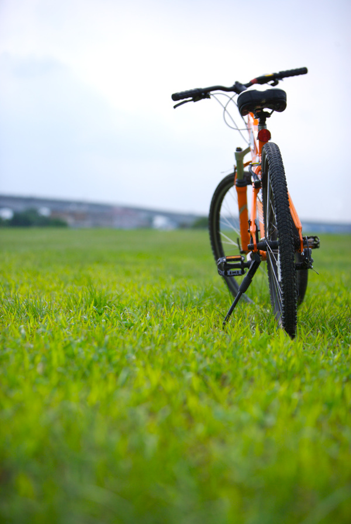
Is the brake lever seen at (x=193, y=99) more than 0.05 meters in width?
no
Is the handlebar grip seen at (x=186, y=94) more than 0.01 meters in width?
yes
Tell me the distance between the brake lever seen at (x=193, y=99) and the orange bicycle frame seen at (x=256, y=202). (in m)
0.53
